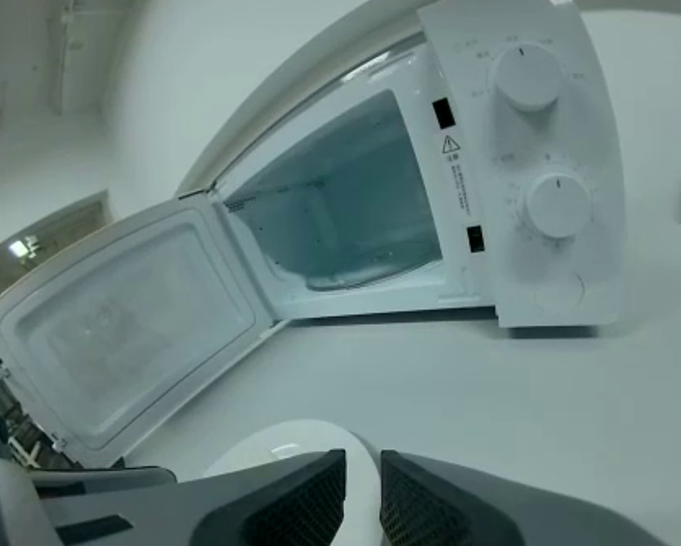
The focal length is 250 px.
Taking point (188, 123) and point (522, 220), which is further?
point (188, 123)

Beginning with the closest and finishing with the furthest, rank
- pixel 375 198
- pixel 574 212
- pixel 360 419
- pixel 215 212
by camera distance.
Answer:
pixel 574 212, pixel 360 419, pixel 215 212, pixel 375 198

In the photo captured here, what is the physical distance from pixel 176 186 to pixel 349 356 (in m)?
1.837

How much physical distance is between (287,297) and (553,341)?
35.1cm

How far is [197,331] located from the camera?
32.1cm

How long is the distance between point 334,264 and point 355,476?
401 mm

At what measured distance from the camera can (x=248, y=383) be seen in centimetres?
27.8

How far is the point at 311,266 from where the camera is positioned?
500mm

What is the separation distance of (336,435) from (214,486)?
10.7cm

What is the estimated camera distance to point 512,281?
159 millimetres

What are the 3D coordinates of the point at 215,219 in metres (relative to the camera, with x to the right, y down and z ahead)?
(-0.185, -0.084, 0.356)

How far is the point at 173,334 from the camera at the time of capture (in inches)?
11.68

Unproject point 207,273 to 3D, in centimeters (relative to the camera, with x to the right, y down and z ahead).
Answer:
(-19.4, -0.5, 34.6)

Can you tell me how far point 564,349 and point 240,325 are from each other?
39.7 cm

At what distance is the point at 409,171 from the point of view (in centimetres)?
45.7

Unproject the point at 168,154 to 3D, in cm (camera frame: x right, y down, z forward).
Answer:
(-111.5, -81.8, 143.7)

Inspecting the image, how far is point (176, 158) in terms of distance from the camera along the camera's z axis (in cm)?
141.0

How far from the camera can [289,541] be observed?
4.9cm

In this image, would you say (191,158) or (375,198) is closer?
(375,198)

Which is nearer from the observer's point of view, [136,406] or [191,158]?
[136,406]

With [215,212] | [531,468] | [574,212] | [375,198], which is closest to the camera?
[531,468]

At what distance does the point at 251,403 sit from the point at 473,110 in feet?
1.055

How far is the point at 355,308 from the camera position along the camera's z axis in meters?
0.304
